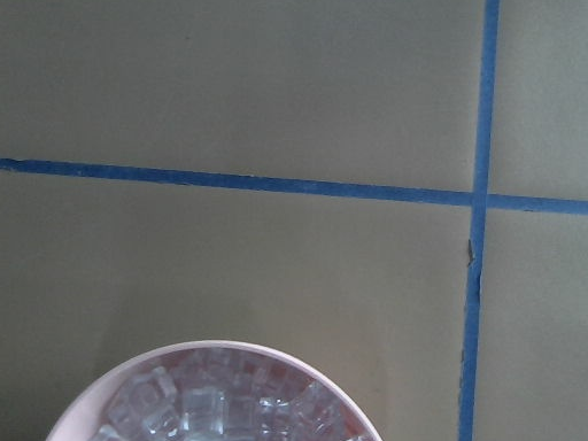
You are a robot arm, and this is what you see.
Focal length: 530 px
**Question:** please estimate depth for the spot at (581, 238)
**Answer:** roughly 36.6 cm

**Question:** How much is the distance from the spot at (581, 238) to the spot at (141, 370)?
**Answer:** roughly 30.6 cm

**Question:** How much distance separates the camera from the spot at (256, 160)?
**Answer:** roughly 38.8 cm

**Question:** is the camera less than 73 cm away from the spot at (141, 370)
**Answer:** yes

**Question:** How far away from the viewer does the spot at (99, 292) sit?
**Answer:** roughly 39.3 cm

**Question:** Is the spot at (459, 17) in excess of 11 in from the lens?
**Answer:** yes

